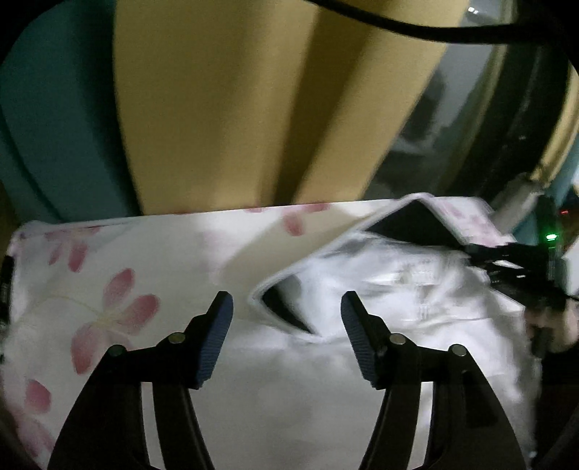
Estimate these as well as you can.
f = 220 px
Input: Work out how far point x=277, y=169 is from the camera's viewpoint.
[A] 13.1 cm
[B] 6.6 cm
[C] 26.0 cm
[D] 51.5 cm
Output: C
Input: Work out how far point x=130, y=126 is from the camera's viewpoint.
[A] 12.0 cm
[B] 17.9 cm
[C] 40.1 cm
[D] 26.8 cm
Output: A
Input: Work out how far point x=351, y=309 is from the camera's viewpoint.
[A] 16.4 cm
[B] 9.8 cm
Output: B
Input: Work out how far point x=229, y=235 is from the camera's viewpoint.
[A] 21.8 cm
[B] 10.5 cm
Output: A
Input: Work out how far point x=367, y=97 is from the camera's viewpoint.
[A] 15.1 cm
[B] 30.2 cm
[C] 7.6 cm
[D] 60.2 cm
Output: A
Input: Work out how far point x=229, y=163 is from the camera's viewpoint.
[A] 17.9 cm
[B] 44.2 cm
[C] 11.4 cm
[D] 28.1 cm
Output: A
